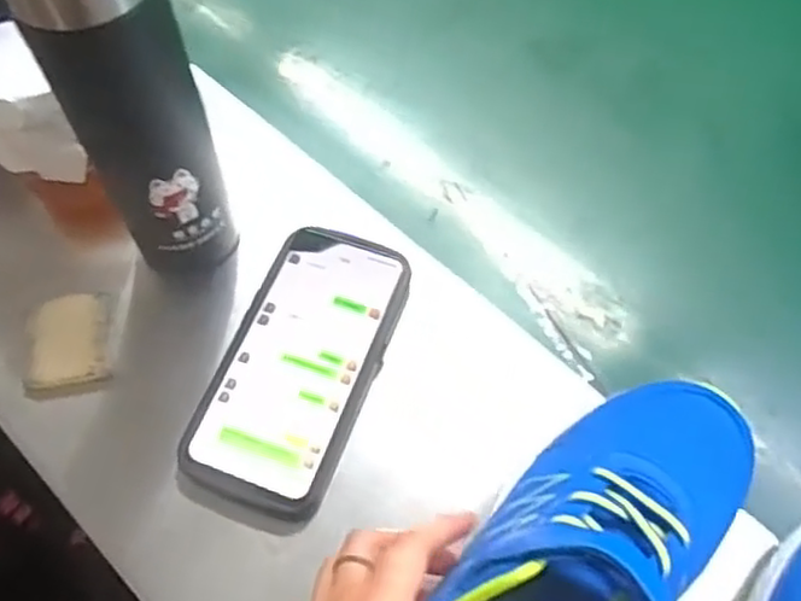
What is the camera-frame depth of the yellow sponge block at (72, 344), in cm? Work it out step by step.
Opposite edges: (68, 294), (68, 392)
True size parallel to the image plane ≈ 5.6 cm
Apparent size = 392 - 294 = 98 px
Focal length ≈ 810 px
Depth = focal length · true size / apparent size = 810 · 5.6 / 98 = 46.3 cm
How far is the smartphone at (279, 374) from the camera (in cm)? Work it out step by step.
Opposite edges: (354, 235), (234, 503)
True size parallel to the image plane ≈ 16.2 cm
Apparent size = √((354 - 234)² + (503 - 235)²) = 294 px
Depth = focal length · true size / apparent size = 810 · 16.2 / 294 = 44.6 cm
